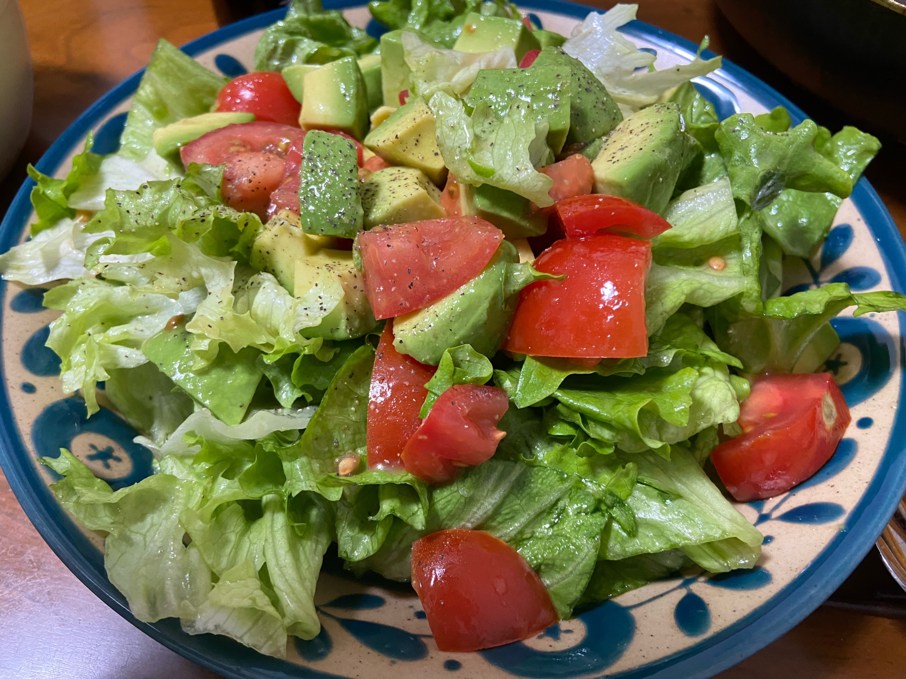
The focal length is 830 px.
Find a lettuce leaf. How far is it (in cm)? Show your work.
Location: (628, 59)
Endpoints: (573, 31), (680, 84)
Apparent span = sqrt((680 - 573)^2 + (84 - 31)^2) = 119 px
Actual span ≈ 3.9 cm
Distance = focal length * actual span / apparent span = 830 * 3.9 / 119 = 27.2 cm
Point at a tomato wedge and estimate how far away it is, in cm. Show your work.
Location: (423, 260)
Endpoints: (365, 281), (501, 232)
Apparent span = sqrt((501 - 365)^2 + (281 - 232)^2) = 145 px
Actual span ≈ 3.6 cm
Distance = focal length * actual span / apparent span = 830 * 3.6 / 145 = 20.6 cm
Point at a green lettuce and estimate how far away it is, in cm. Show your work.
Location: (493, 147)
Endpoints: (428, 103), (552, 183)
Apparent span = sqrt((552 - 428)^2 + (183 - 103)^2) = 148 px
Actual span ≈ 3.8 cm
Distance = focal length * actual span / apparent span = 830 * 3.8 / 148 = 21.3 cm
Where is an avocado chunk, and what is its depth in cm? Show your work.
Location: (463, 315)
Endpoints: (403, 353), (518, 260)
Apparent span = sqrt((518 - 403)^2 + (353 - 260)^2) = 148 px
Actual span ≈ 3.7 cm
Distance = focal length * actual span / apparent span = 830 * 3.7 / 148 = 20.8 cm
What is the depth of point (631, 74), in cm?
27.4
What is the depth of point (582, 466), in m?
0.213
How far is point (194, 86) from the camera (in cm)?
29.8
